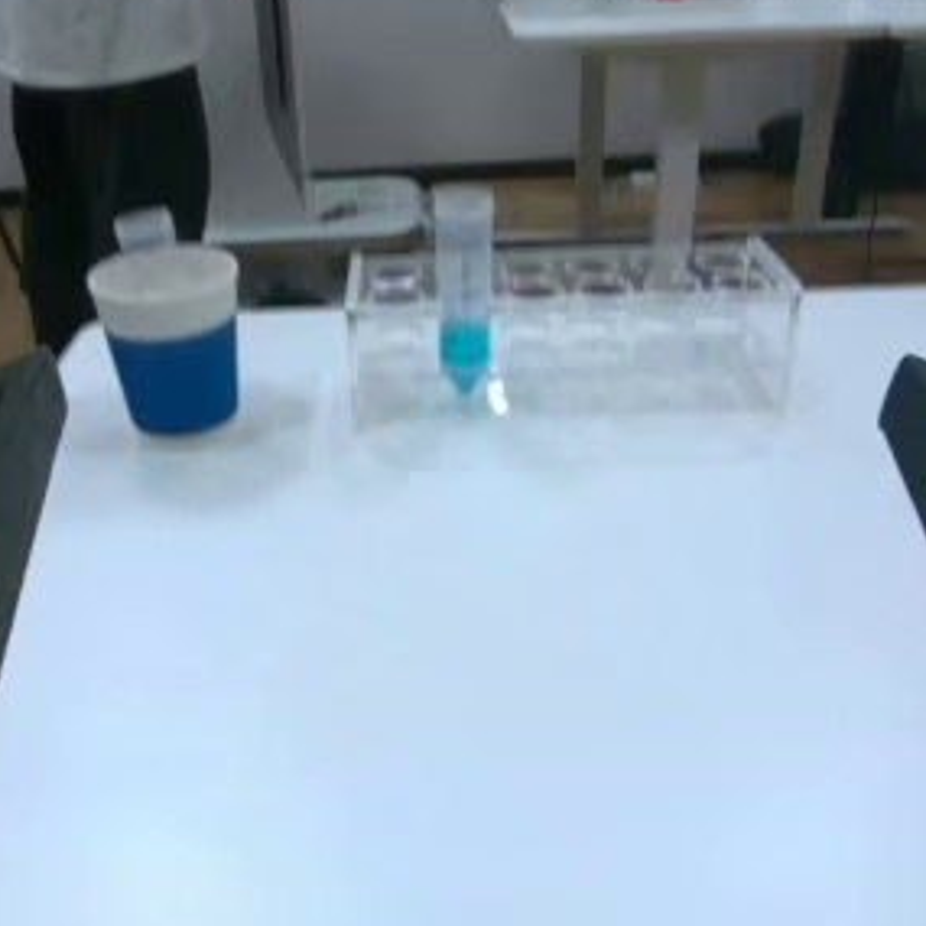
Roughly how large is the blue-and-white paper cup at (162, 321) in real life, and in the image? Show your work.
Physical size ≈ 10.0 cm
Edges: (162, 248), (162, 433)
Size in pixels = 433 - 248 = 185 px
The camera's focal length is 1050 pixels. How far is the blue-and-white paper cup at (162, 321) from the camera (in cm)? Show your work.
Depth = focal length · physical size / size in pixels = 1050 · 10.0 / 185 = 56.8 cm
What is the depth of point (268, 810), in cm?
35.1
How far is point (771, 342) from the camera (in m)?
0.622
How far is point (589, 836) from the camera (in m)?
0.336
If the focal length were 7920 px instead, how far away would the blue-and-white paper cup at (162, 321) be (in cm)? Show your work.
Depth = focal length · physical size / size in pixels = 7920 · 10.0 / 185 = 428.1 cm
